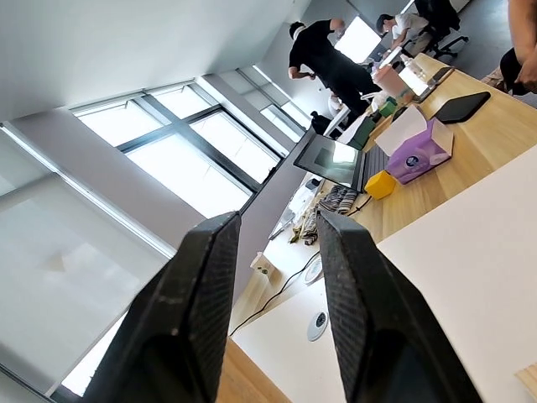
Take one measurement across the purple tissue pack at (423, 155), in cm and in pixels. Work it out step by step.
Real size ≈ 8.0 cm
Edges: (408, 139), (433, 167)
Apparent size = √((433 − 408)² + (167 − 139)²) = 38 px
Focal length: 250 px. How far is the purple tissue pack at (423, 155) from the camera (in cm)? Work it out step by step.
Distance = focal length × real size ÷ apparent size = 250 × 8.0 ÷ 38 = 52.6 cm
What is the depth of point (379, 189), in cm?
64.8
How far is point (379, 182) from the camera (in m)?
0.64
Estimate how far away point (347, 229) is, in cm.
7.6
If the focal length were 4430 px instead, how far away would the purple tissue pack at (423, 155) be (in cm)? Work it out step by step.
Distance = focal length × real size ÷ apparent size = 4430 × 8.0 ÷ 38 = 932.6 cm
